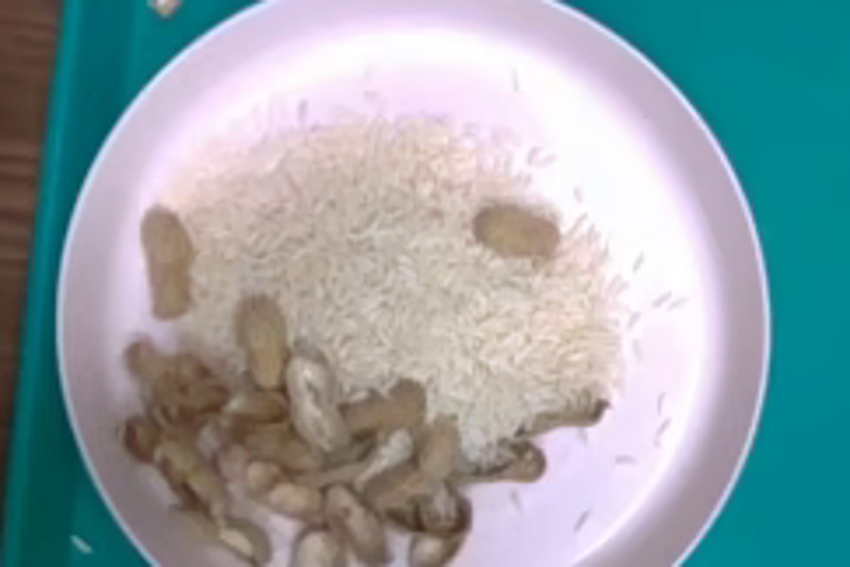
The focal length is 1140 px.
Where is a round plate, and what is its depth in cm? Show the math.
Pixel: (404, 43)
Edges: (57, 325), (767, 325)
Span in the image = 767 - 57 = 710 px
Real span ≈ 18.7 cm
Depth = focal length × real span / span in the image = 1140 × 18.7 / 710 = 30.0 cm
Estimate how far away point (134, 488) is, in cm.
29.6
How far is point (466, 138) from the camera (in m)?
0.309
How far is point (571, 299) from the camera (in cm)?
31.6
